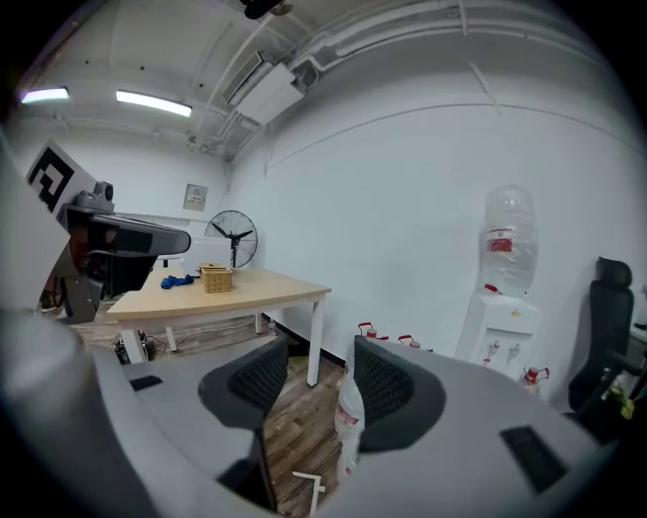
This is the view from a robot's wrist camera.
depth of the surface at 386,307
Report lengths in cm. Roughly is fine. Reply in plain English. Seen from the camera, the surface at 386,307 lies at a depth of 95 centimetres.
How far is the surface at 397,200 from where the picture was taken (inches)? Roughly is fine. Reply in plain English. Seen from the camera, the surface at 397,200 lies at a depth of 36 inches.
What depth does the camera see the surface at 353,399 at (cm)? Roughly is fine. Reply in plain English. Seen from the camera, the surface at 353,399 lies at a depth of 51 centimetres.
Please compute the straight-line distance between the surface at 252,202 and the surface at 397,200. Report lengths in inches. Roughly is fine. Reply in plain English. The vector from the surface at 252,202 to the surface at 397,200 has a length of 79 inches.
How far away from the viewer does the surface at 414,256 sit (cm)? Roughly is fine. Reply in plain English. The distance between the lens and the surface at 414,256 is 85 centimetres.
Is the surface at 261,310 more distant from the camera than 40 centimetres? Yes.
